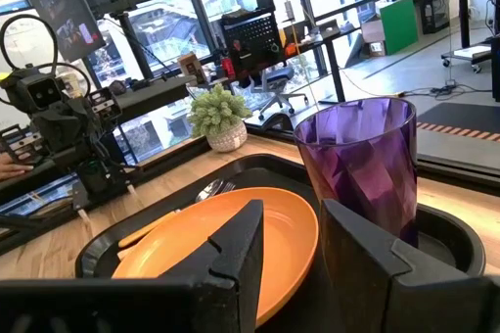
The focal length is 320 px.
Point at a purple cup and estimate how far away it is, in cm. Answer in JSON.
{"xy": [351, 145], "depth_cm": 20.5}
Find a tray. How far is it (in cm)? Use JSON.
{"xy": [449, 239], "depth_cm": 30.4}
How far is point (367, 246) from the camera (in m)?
0.07
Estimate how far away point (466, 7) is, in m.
3.65
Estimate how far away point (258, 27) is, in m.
2.39
